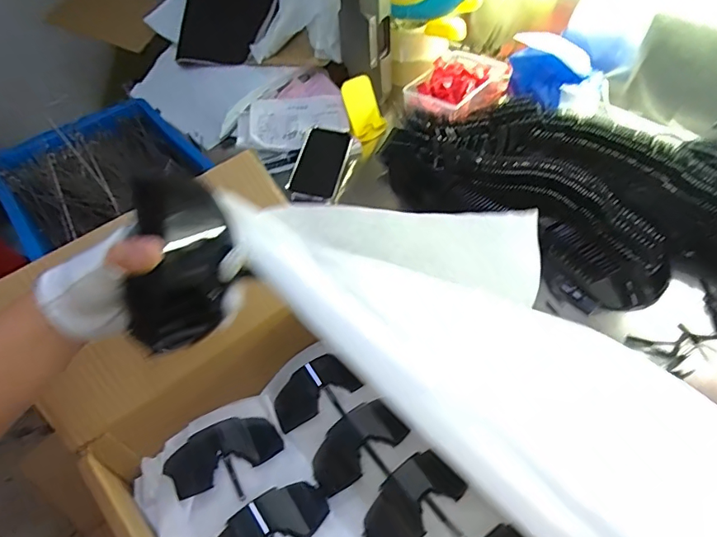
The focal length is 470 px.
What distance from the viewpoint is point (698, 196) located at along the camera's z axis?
0.607 m

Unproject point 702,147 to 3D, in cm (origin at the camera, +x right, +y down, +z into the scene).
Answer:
(50.7, -17.8, 68.9)

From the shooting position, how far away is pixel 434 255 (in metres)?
0.464

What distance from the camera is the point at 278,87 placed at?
85.4 cm

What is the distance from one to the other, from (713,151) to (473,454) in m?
0.676

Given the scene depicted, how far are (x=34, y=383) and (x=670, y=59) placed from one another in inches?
36.80

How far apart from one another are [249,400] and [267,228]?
29.1 cm

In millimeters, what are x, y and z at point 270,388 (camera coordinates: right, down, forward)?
(-107, 147, 573)

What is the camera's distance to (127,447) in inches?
18.79

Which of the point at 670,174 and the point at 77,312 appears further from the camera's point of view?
the point at 670,174

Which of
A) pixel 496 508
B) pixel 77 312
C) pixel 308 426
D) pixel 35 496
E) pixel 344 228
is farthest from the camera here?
pixel 35 496

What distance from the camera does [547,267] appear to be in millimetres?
593

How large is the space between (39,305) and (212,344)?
181 millimetres

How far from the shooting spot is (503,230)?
1.512 feet

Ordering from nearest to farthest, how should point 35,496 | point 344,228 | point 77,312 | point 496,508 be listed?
1. point 496,508
2. point 77,312
3. point 344,228
4. point 35,496

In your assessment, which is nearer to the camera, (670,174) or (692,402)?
(692,402)

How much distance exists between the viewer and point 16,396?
0.348 m

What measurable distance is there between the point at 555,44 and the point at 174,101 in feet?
2.270

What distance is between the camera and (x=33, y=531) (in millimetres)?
1246

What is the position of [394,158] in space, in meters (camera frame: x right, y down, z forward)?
(0.057, -0.173, 0.746)

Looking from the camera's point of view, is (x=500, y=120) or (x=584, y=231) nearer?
(x=584, y=231)

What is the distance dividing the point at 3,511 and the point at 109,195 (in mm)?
1049

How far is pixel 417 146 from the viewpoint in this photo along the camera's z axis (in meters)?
0.715
